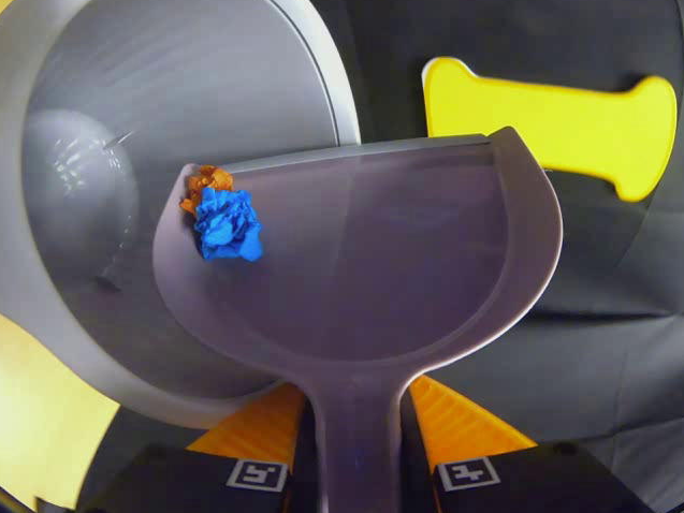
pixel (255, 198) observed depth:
0.199 metres
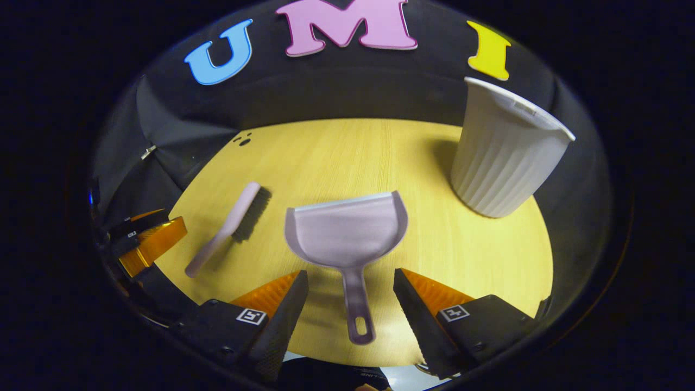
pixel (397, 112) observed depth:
0.510 metres
